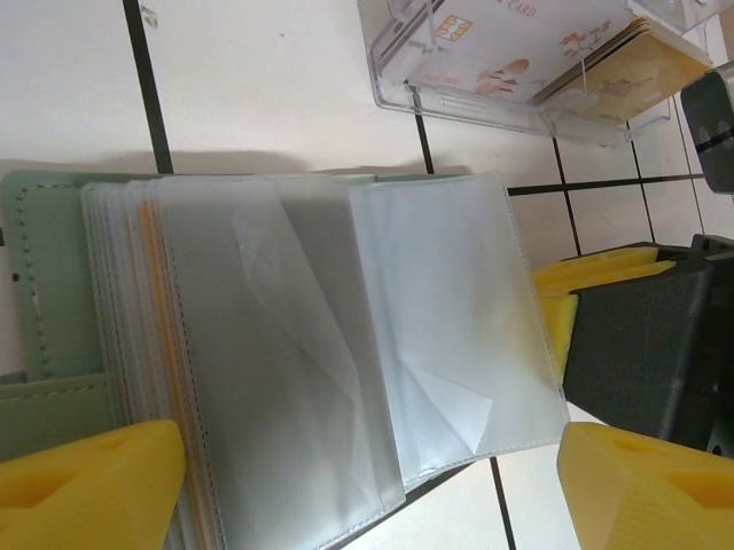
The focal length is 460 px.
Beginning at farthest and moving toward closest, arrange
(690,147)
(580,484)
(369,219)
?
(690,147), (369,219), (580,484)

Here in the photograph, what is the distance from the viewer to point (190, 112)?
0.12 m

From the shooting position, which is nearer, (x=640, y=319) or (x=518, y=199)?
(x=640, y=319)

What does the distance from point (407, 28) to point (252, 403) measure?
0.426 feet

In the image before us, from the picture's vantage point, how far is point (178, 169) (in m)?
0.12

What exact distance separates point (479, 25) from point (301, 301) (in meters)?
0.11

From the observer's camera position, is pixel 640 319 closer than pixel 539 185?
Yes

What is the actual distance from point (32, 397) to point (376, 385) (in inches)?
3.20

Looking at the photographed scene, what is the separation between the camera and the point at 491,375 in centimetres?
15.5

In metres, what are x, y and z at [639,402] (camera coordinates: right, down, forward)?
(0.087, 0.040, 0.142)

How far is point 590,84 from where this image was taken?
21.4 centimetres

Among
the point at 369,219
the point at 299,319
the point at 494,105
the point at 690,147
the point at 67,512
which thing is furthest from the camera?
the point at 690,147

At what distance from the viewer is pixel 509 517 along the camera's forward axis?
18.0 centimetres

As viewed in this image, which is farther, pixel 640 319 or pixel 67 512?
pixel 640 319

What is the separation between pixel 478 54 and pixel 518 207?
0.07 m

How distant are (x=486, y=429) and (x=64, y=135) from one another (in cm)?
14.9

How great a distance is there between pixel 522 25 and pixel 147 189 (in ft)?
0.45

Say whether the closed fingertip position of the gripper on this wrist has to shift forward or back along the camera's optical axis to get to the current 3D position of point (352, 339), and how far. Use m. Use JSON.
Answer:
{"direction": "forward", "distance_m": 0.034}

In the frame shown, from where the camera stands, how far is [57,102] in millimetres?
106

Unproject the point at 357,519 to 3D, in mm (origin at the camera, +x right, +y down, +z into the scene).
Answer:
(-2, 64, 120)

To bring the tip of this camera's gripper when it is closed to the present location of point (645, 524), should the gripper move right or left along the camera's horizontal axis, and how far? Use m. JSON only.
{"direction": "right", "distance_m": 0.041}

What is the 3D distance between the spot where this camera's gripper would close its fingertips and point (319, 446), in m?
0.03

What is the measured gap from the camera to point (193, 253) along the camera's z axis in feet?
0.34

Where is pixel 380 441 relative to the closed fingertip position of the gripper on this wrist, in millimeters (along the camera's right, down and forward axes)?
(3, 12, 34)

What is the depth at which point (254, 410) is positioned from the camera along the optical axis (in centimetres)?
10.7

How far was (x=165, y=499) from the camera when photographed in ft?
0.29

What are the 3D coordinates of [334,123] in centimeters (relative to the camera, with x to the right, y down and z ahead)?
(-1.0, -5.2, 15.4)
